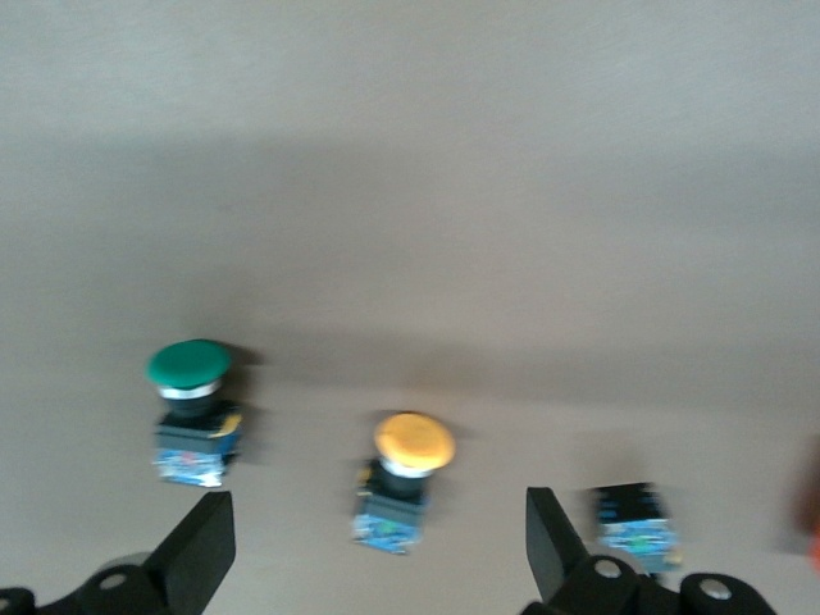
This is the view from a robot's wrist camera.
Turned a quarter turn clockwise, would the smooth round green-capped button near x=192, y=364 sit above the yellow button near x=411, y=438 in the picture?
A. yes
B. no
A
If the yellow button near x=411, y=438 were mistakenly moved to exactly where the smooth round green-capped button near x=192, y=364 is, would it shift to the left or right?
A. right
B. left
B
